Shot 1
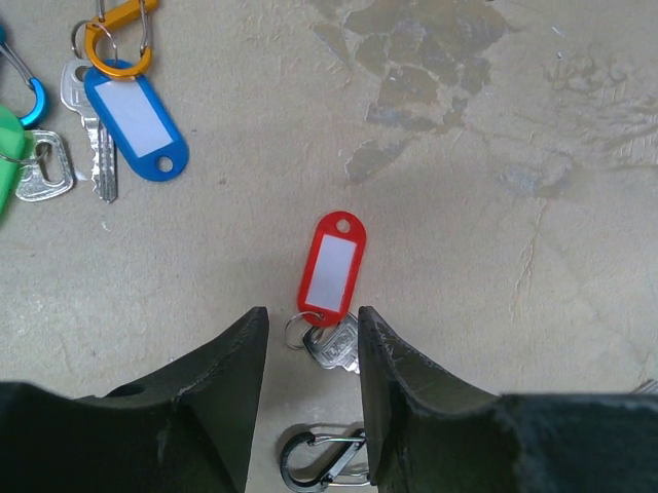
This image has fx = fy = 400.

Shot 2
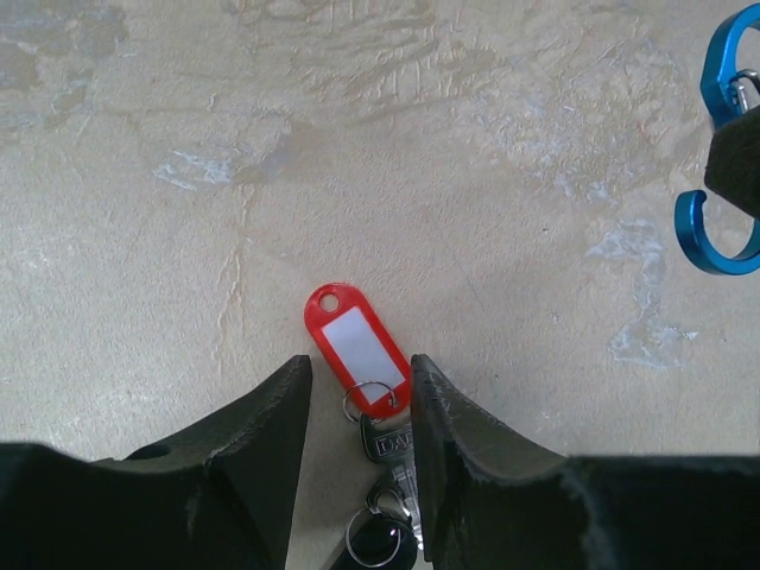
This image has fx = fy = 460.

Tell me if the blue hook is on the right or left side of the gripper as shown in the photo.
right
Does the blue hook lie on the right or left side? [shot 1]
left
